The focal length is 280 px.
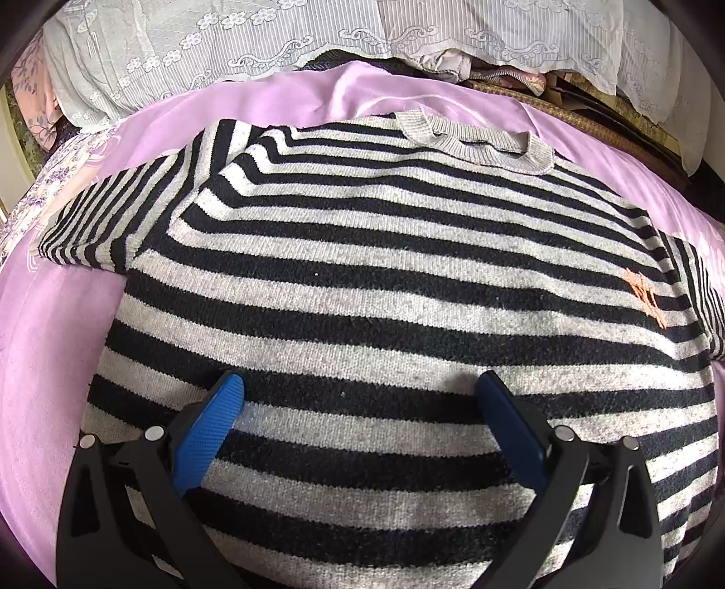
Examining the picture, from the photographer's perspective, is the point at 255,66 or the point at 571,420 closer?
the point at 571,420

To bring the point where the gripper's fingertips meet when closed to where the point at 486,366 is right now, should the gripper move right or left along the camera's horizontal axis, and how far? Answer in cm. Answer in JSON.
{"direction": "right", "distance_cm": 5.1}

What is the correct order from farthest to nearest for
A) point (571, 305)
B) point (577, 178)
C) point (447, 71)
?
point (447, 71) → point (577, 178) → point (571, 305)

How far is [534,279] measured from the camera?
0.127 metres

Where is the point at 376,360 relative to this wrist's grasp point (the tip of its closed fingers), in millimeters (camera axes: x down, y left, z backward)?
(-11, -7, 27)

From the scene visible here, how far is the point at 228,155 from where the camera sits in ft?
0.573

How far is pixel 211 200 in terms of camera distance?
0.497 ft

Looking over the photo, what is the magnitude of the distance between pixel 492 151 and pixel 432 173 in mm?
83

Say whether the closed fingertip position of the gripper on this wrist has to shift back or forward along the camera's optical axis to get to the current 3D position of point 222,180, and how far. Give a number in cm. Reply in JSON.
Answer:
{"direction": "forward", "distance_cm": 2.6}

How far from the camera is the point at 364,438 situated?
0.283 ft

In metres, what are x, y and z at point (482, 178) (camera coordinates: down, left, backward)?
(-0.088, -0.093, -0.182)

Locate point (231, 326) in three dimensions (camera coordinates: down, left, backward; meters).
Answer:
(0.013, 0.055, -0.112)

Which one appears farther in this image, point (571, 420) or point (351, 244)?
point (351, 244)

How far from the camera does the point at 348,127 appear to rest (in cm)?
22.0

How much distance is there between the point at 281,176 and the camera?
0.181 metres

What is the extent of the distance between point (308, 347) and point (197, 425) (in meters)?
0.052

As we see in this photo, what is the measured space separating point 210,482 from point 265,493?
0.074 feet

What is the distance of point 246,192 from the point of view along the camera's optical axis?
171 millimetres

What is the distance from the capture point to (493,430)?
0.083 m

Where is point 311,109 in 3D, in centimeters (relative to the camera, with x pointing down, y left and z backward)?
(-20.5, 5.3, -25.4)

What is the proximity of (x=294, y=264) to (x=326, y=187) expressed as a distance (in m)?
0.069

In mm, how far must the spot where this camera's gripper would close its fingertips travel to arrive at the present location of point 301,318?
39

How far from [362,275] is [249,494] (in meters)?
0.103

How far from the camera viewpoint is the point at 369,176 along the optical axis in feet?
0.596

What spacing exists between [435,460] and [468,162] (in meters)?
0.209

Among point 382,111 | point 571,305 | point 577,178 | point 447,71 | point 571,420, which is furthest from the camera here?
point 447,71
